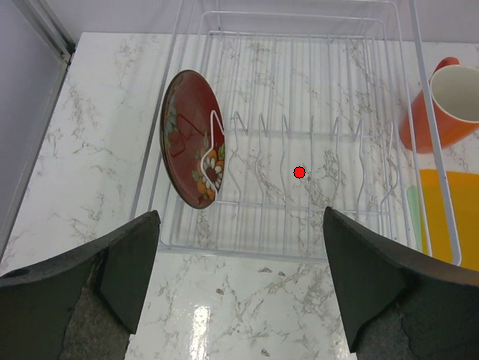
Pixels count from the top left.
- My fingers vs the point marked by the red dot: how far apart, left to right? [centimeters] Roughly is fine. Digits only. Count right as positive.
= +8
